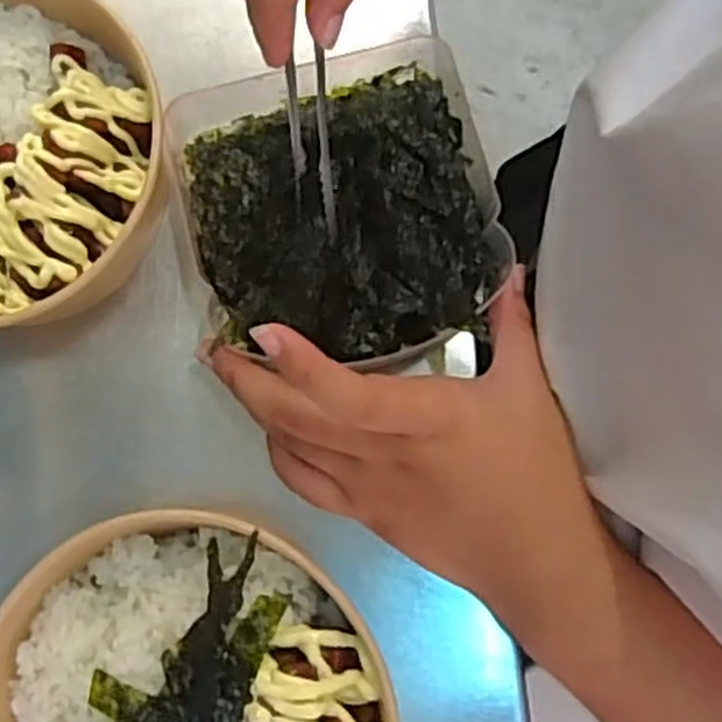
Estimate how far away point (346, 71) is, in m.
0.32
